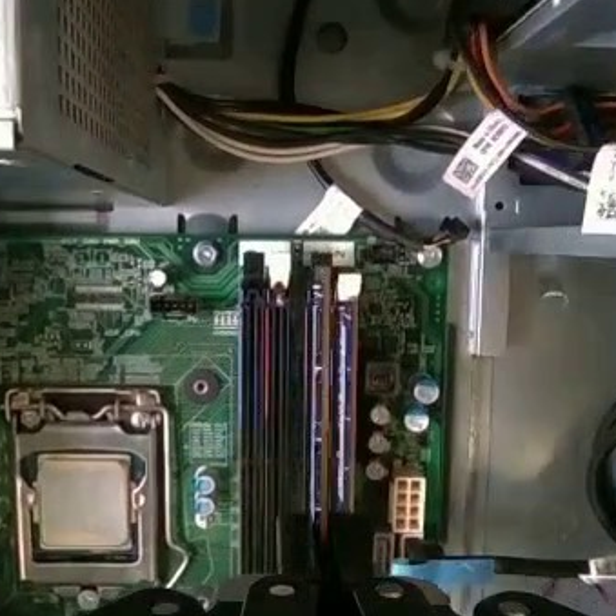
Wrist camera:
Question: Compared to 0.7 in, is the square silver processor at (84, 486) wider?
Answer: Yes

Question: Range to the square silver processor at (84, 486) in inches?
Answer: 9 in, roughly.

